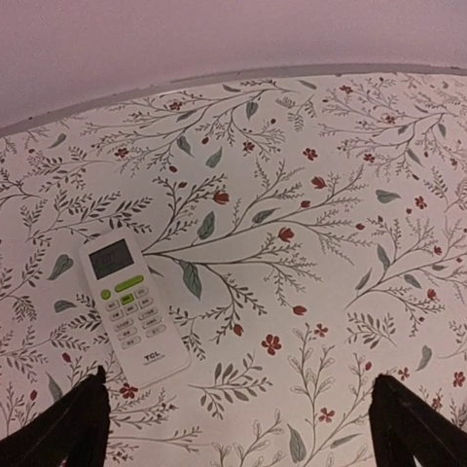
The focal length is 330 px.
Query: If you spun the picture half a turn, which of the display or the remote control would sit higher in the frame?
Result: The remote control
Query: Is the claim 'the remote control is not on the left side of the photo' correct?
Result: No
